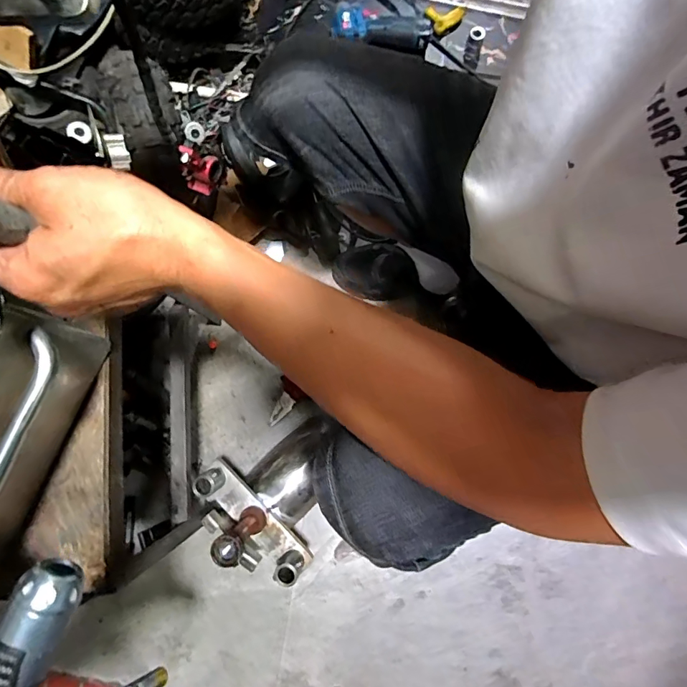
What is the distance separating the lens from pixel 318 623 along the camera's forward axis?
2.426 ft

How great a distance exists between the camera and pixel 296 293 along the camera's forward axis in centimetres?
24.5

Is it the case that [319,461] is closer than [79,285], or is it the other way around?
[79,285]

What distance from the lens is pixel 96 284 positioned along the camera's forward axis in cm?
24.3

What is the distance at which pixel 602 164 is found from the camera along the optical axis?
24.9 cm

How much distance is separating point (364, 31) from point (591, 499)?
89.0 cm

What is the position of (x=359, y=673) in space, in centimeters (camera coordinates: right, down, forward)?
(2.7, 55.1, 72.2)

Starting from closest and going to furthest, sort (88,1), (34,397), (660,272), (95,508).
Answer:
(660,272) < (88,1) < (34,397) < (95,508)

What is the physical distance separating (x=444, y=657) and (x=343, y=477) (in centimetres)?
61.7

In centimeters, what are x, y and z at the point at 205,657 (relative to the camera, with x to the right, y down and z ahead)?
(-23.5, 53.3, 73.4)

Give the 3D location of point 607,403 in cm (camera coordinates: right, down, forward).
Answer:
(13.8, 3.1, 22.5)

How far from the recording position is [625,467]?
0.203 meters

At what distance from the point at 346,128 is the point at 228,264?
291mm

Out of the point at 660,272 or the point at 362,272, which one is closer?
the point at 660,272

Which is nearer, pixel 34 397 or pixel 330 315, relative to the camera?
pixel 330 315

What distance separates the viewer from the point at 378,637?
0.735 meters

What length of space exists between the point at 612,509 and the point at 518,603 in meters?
0.667

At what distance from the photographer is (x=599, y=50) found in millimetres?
248

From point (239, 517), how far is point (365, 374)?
53.2 cm

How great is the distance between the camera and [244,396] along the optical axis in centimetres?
80.6

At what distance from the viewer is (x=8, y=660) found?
0.704 feet

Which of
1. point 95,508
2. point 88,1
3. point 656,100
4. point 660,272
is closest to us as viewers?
point 656,100

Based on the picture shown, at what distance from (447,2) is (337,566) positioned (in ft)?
3.639
